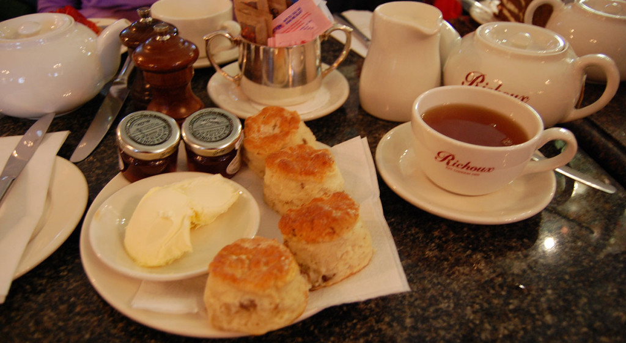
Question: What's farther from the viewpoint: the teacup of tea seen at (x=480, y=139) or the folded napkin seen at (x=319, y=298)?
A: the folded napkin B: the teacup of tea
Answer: B

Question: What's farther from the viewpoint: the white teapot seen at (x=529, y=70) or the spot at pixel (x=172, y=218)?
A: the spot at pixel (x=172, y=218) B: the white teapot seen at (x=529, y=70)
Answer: B

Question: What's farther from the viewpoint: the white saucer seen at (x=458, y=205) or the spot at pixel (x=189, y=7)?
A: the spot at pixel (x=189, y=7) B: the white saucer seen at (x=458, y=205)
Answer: A

